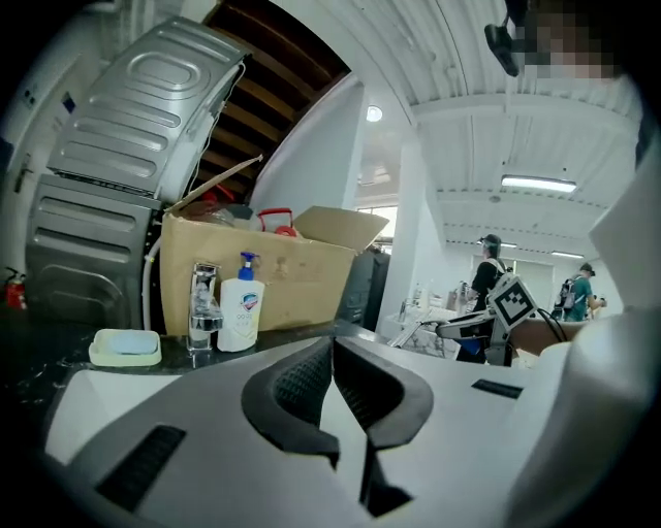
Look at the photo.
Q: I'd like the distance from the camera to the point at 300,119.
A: ~4 feet
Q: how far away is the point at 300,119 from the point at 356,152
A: ~3 feet
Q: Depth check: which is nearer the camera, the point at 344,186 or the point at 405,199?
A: the point at 344,186
